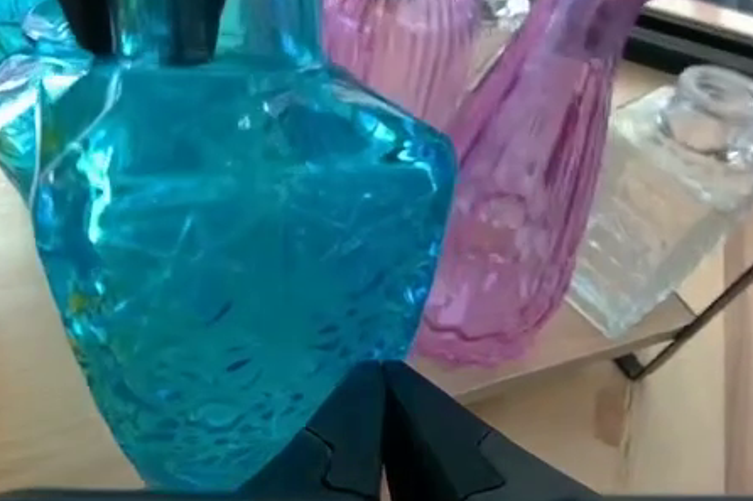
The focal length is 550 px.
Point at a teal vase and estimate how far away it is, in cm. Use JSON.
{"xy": [240, 198], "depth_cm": 8.0}
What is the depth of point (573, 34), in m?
0.132
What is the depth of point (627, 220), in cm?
18.9
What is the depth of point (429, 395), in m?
0.086
